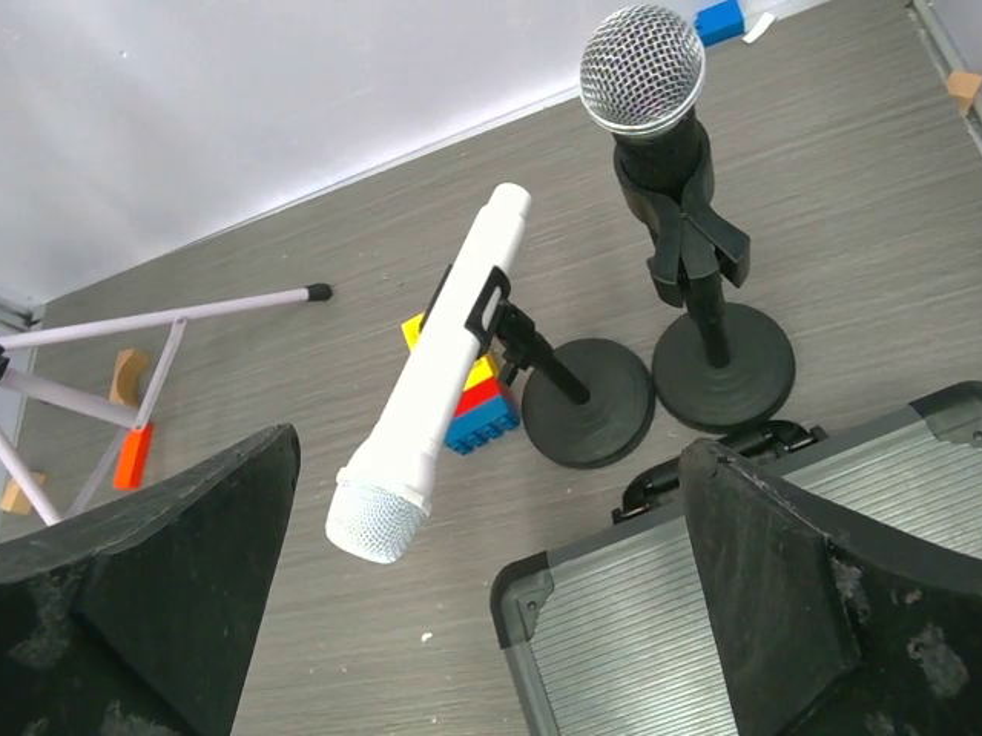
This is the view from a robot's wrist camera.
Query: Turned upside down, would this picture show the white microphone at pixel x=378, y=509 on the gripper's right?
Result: yes
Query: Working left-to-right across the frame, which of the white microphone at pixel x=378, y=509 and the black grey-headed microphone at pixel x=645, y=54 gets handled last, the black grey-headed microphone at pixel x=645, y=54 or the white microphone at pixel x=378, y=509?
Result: the black grey-headed microphone
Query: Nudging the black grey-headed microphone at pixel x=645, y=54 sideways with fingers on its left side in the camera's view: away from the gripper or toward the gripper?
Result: away from the gripper
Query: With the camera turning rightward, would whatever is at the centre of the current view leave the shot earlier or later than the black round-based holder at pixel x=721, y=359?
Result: earlier
